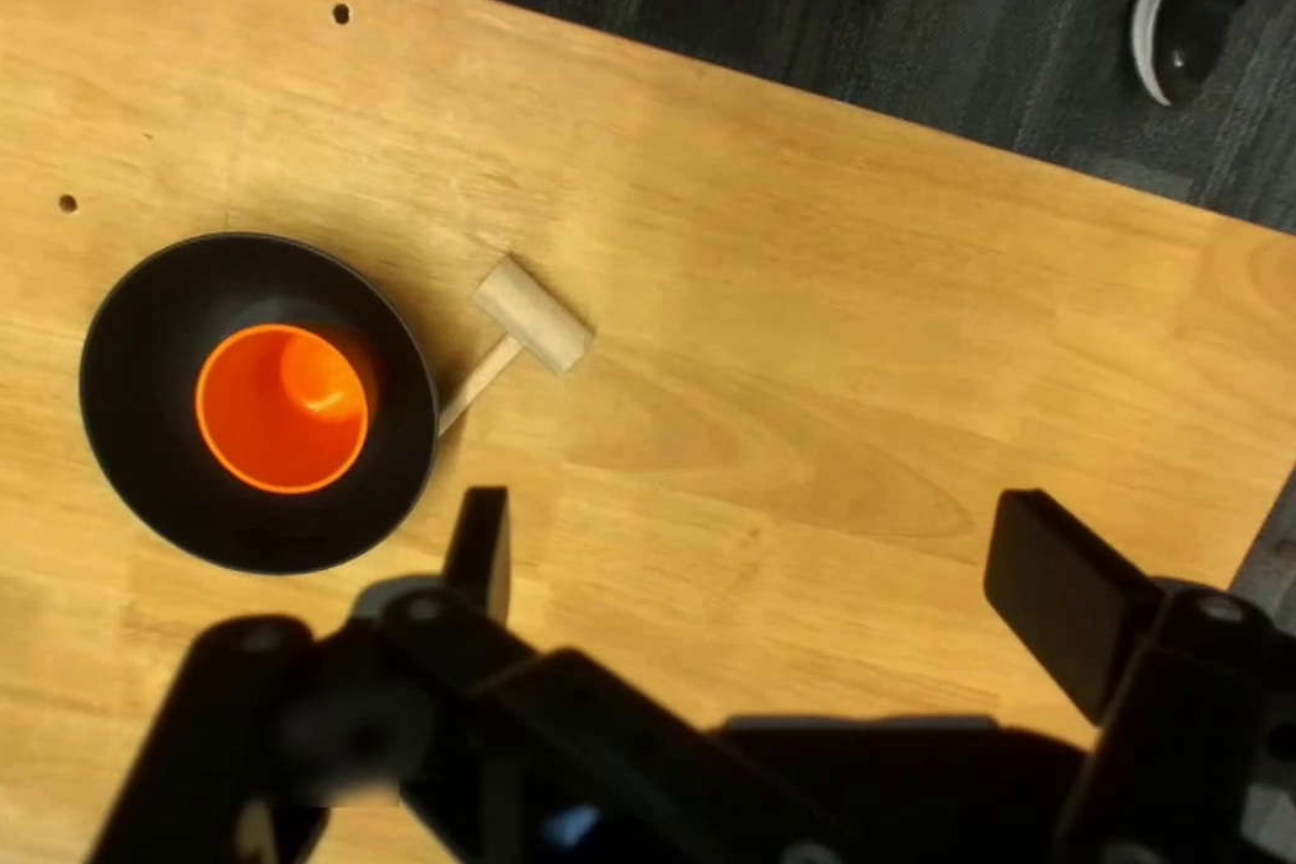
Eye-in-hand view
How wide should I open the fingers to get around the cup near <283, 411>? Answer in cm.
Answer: 8.6cm
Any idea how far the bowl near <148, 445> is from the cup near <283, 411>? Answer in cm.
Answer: 7.3cm
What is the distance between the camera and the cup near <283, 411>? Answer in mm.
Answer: 484mm
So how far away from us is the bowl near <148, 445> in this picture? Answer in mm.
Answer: 482mm
